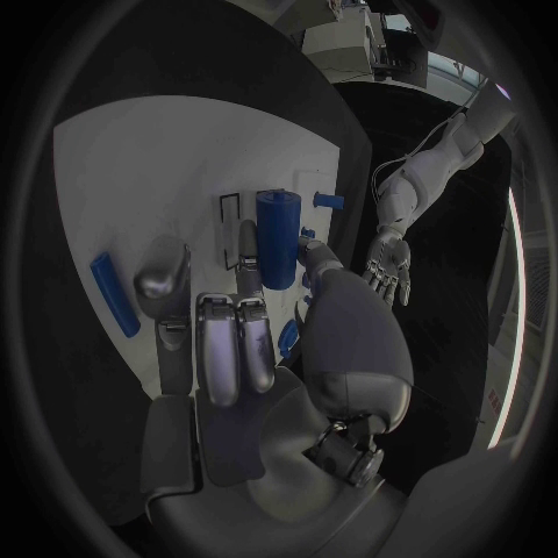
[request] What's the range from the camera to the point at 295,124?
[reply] 158 mm
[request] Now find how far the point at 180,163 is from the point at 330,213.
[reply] 293 mm
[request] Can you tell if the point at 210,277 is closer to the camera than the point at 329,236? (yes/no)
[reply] Yes
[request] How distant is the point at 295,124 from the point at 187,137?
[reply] 135 mm
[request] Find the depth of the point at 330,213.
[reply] 311 mm
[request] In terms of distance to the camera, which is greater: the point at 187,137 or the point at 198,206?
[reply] The point at 198,206
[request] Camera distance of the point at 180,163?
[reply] 90 mm
